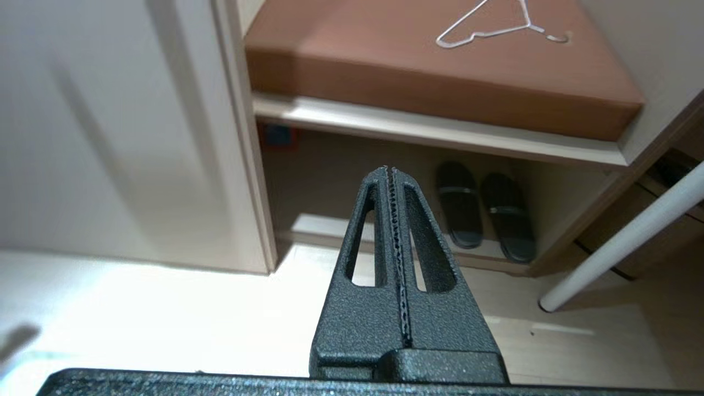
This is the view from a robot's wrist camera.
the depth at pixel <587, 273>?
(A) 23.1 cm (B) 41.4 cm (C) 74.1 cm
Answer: (C) 74.1 cm
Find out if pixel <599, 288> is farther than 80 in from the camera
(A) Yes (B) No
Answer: (B) No
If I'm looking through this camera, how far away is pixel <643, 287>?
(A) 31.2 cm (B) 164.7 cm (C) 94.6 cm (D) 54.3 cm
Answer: (C) 94.6 cm
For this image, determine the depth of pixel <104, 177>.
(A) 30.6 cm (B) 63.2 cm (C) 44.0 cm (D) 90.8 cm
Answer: (B) 63.2 cm
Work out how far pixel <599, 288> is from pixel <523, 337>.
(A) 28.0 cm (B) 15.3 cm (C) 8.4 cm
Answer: (A) 28.0 cm
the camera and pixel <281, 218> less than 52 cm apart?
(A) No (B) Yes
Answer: (A) No
